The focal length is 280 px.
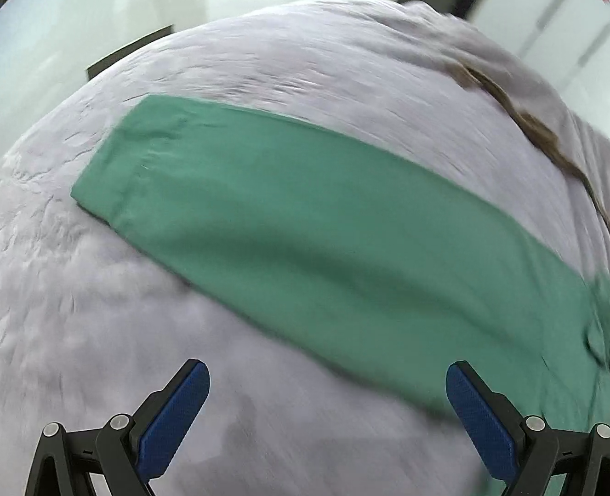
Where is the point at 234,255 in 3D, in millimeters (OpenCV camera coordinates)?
(-50, 5, 196)

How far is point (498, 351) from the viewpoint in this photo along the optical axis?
19.7 cm

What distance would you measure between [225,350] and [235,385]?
2.3 centimetres

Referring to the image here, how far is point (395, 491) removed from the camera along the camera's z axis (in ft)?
0.44

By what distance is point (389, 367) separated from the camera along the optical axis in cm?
18.1

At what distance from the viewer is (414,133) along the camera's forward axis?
324 mm

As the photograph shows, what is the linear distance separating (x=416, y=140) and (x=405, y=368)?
26.7cm

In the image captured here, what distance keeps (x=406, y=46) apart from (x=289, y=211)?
23.21 inches

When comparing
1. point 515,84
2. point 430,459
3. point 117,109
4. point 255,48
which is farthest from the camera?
point 515,84

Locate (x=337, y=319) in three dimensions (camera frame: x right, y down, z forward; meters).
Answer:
(0.022, 0.049, 0.191)

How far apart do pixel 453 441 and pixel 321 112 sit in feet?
1.13

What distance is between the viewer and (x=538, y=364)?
0.18 meters

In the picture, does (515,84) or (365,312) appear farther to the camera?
(515,84)

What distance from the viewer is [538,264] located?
0.24 metres

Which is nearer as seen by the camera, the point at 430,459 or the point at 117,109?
the point at 430,459

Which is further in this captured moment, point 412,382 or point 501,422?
point 412,382

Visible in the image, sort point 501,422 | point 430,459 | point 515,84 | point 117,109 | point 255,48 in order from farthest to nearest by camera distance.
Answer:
point 515,84
point 255,48
point 117,109
point 430,459
point 501,422

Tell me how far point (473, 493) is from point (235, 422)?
0.669ft

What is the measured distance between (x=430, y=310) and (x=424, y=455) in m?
0.12

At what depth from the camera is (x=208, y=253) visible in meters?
0.19

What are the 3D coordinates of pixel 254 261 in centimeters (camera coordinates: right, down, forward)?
(-3.6, 0.9, 19.8)

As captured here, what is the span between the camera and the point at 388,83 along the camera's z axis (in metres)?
0.38

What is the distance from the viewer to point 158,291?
6.80 inches
